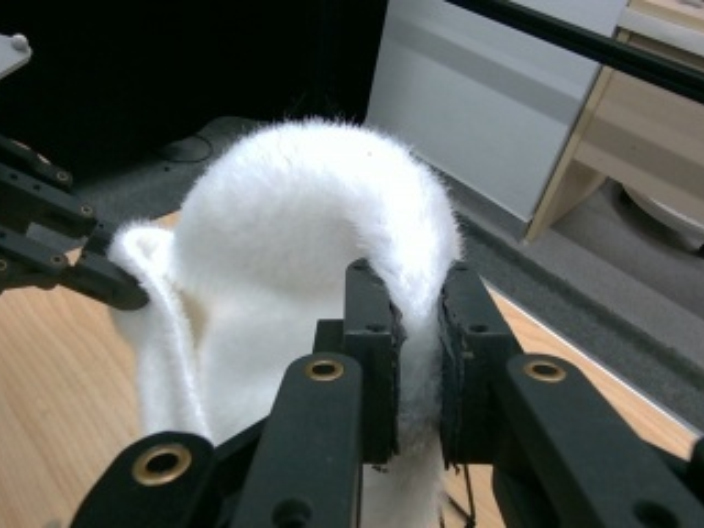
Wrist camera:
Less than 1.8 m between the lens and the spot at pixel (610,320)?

yes

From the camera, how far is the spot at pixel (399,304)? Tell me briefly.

Approximately 0.10 m.

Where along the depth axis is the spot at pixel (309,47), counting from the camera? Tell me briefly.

It's about 1.47 m away.

